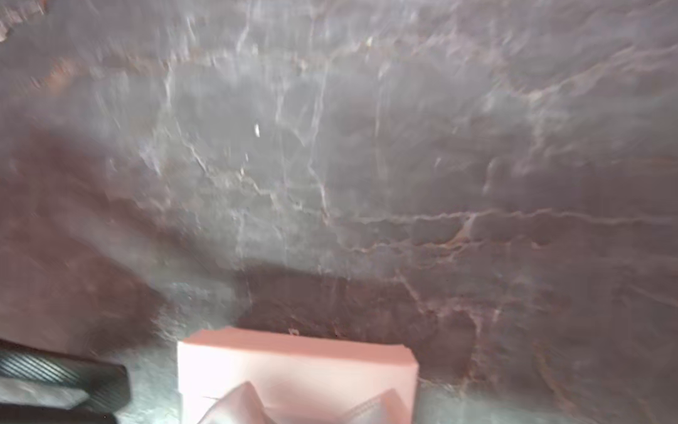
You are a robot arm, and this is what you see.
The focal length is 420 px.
So how far away from us is the desk located at (599, 91) in this picture in cm? Around 16 centimetres.
In this picture, how far from the camera is the spot at pixel (441, 324) in cm? Looks like 16 centimetres.
What's the z-distance of the spot at pixel (633, 224) from the camera in cm? About 15 centimetres from the camera.
